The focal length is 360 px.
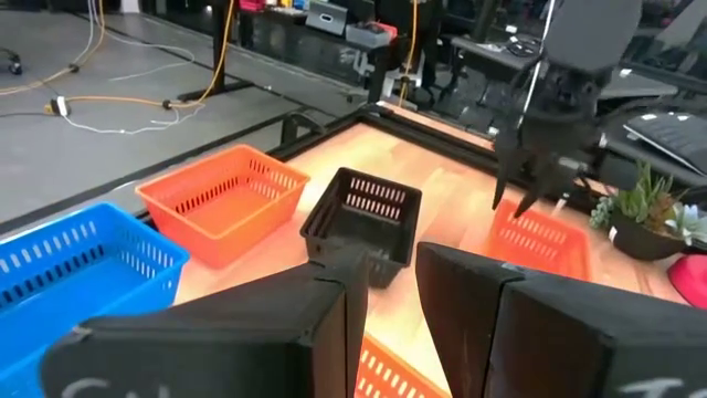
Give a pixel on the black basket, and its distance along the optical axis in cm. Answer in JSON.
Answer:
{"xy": [365, 216], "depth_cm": 47.9}

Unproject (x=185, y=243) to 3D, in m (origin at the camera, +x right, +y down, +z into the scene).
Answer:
(-0.174, 0.040, 0.362)

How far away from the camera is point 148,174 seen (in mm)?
1716

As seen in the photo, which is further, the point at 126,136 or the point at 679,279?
the point at 126,136

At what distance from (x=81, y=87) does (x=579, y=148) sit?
2.878m

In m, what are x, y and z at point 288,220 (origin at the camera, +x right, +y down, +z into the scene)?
(-0.083, 0.021, 0.440)

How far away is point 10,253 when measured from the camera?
26.7 cm

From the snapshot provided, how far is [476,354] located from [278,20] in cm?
223.5

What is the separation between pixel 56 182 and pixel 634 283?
197.1 cm

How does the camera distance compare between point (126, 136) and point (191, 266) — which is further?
point (126, 136)

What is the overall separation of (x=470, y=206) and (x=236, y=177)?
0.344 metres

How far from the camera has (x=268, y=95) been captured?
2794 mm

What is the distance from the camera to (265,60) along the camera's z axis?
11.236ft

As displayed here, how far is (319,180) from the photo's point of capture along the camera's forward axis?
53.2 centimetres

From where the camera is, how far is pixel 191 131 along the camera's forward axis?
6.919ft

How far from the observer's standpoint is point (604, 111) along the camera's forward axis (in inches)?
34.48

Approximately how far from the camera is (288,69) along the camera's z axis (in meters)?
3.340

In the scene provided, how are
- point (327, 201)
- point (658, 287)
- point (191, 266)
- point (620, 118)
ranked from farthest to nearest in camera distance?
point (620, 118) → point (658, 287) → point (327, 201) → point (191, 266)
